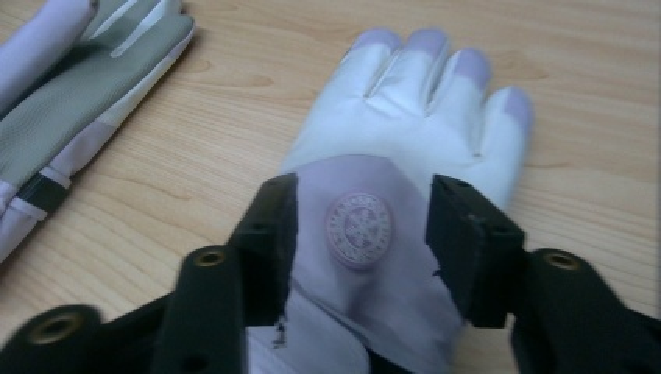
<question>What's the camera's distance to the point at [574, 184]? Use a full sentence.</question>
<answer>The point at [574, 184] lies at roughly 0.173 meters from the camera.</answer>
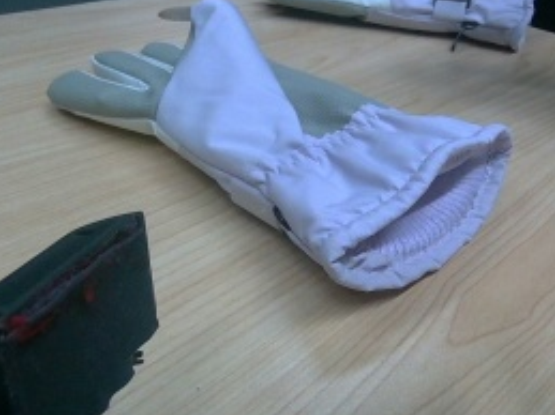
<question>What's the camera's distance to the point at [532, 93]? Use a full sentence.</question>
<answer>The point at [532, 93] lies at roughly 0.308 meters from the camera.</answer>
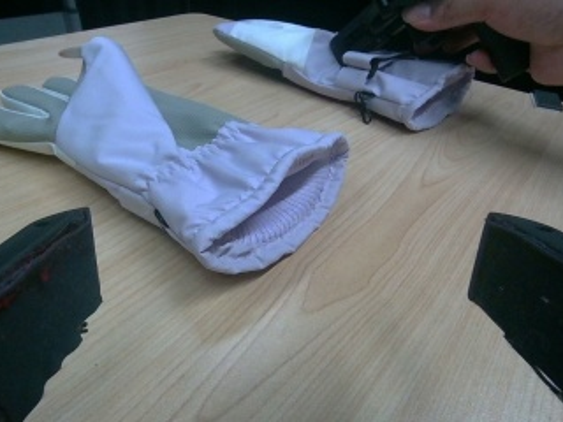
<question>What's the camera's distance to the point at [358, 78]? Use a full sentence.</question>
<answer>The point at [358, 78] lies at roughly 0.320 meters from the camera.</answer>
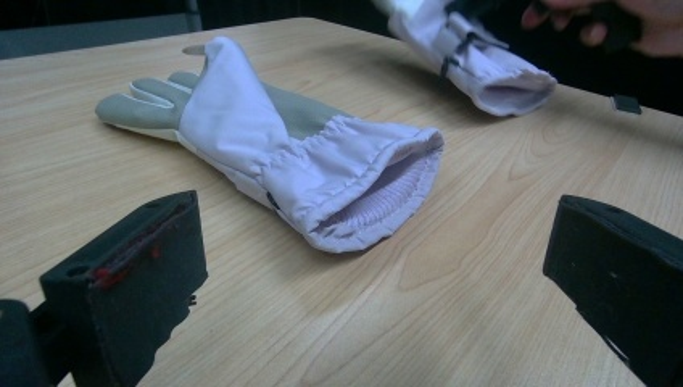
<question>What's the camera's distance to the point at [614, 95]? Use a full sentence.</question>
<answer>The point at [614, 95] lies at roughly 0.372 meters from the camera.</answer>
